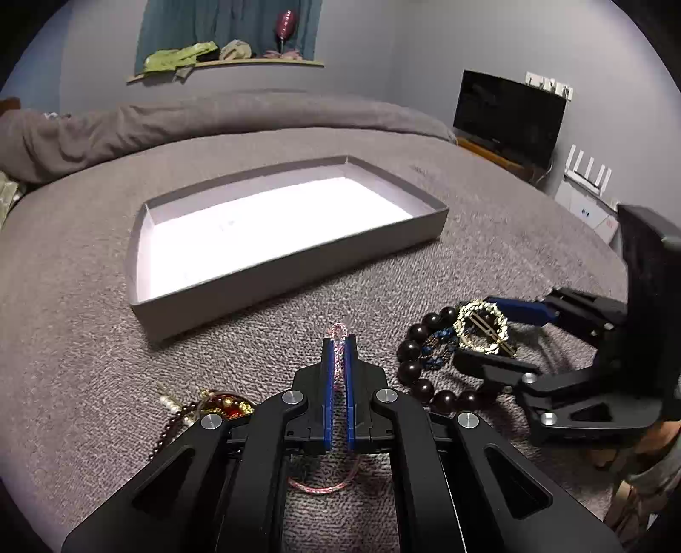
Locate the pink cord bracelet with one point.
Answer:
[324,487]

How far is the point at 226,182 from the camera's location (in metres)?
0.282

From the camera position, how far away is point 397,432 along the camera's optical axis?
2.49 inches

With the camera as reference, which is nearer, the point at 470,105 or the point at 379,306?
the point at 379,306

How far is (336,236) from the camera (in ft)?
0.841

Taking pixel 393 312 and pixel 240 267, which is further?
pixel 240 267

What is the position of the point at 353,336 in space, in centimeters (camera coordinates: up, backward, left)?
(-2.6, -12.1, -0.6)

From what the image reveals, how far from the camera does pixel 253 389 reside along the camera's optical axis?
0.137 m

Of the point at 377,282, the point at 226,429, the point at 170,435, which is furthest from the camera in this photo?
the point at 377,282

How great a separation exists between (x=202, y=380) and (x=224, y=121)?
70.2 cm

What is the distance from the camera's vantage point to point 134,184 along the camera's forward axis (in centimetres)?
34.6

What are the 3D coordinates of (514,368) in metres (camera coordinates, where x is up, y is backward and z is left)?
(-0.047, -0.114, -0.094)

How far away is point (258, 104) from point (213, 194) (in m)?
0.526

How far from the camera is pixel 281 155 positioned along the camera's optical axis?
461 mm

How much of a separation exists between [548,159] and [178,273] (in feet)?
5.204

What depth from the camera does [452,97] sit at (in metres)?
1.488

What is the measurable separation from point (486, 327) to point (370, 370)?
10.8 centimetres

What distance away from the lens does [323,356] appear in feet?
0.343
